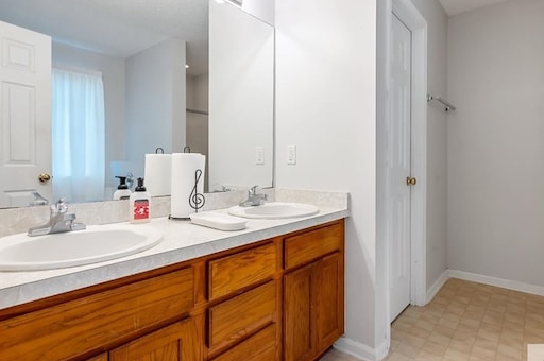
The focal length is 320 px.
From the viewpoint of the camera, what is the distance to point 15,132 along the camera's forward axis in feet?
3.84

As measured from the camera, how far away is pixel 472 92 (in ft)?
8.88

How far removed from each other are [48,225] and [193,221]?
481 millimetres

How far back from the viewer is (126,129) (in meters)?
1.46

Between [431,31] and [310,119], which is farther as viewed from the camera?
[431,31]

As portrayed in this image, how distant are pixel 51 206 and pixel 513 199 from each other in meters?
3.10

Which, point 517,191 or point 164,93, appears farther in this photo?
point 517,191

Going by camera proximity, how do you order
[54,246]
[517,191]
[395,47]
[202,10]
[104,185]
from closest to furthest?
1. [54,246]
2. [104,185]
3. [202,10]
4. [395,47]
5. [517,191]

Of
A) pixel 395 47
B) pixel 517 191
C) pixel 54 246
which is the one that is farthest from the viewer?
pixel 517 191

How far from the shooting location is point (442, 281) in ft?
9.01

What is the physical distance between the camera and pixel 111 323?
0.89m

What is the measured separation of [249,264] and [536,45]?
2833 millimetres

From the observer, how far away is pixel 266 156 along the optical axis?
2.07 m

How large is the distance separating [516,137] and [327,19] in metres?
1.93

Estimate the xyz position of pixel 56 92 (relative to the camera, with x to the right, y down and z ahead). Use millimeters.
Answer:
(-790, -327, 1248)

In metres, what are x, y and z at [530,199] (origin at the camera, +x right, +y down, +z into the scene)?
(2.10, 0.15, 2.49)

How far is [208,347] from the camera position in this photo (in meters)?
1.11

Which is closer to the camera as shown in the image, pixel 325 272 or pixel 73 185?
pixel 73 185

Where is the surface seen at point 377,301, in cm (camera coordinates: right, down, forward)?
(56, 63, 170)

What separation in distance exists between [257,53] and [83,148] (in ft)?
3.80

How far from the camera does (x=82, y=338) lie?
0.84 m

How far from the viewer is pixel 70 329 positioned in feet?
2.71

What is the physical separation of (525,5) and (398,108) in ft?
4.92
